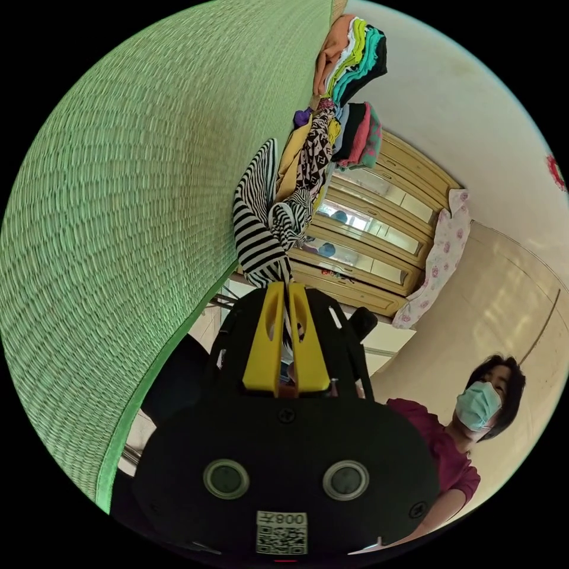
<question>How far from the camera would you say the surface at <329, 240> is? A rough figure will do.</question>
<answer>1.24 meters</answer>
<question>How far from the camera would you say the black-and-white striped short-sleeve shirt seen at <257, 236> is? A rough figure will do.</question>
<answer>0.15 meters</answer>
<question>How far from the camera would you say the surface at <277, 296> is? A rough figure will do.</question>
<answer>0.11 meters</answer>
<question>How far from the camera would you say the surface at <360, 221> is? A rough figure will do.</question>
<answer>1.13 meters</answer>
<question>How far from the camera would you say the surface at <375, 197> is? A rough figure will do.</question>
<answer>1.00 meters</answer>
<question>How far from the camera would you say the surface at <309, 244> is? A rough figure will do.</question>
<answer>1.28 meters</answer>
